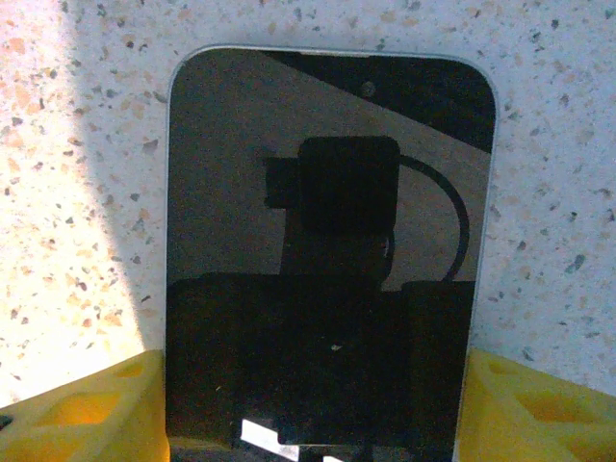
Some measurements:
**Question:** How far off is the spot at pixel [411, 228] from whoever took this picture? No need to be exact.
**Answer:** 0.09 m

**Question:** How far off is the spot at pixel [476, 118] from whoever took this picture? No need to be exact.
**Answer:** 0.09 m

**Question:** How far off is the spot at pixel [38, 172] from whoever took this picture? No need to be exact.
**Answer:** 0.09 m

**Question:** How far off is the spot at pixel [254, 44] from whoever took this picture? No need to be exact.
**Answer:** 0.09 m

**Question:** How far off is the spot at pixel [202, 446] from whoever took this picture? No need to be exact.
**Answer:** 0.09 m

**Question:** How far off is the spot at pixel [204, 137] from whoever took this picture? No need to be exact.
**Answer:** 0.09 m

